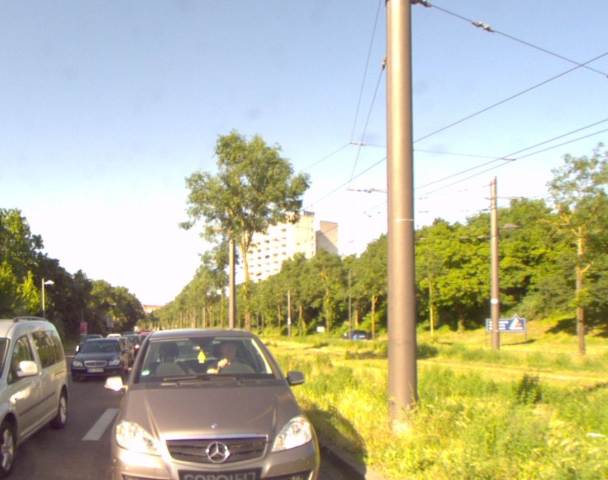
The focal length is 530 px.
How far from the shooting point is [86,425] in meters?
8.51

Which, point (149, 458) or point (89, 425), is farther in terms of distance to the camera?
point (89, 425)

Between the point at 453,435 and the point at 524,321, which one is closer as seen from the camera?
the point at 453,435

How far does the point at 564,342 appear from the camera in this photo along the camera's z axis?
42979 mm

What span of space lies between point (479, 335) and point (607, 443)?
157 ft

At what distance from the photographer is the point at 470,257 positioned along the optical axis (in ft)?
175

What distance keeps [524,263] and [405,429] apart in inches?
2053

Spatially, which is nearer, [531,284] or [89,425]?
[89,425]

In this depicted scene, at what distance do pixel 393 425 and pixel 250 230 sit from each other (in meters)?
12.8

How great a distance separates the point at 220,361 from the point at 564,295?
132ft

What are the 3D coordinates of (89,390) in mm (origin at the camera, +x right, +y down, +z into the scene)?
(-6210, 4242, 13888)

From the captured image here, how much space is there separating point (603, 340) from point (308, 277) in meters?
22.7

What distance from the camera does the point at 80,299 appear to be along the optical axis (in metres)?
56.8

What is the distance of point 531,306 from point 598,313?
11882mm

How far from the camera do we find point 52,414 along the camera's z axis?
6.97 meters

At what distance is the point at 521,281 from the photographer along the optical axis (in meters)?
53.4

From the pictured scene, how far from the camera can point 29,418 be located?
5.67 metres

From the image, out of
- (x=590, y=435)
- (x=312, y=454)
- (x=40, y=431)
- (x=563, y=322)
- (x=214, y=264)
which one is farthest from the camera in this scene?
(x=563, y=322)

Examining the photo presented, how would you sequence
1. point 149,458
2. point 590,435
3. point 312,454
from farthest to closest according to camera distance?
point 590,435
point 312,454
point 149,458

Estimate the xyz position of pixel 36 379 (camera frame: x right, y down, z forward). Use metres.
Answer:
(-3.59, 1.81, 6.28)

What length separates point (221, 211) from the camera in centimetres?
1802

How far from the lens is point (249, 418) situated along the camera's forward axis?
4298 millimetres

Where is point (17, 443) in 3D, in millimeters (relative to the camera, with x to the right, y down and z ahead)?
(-3327, 2320, 5272)
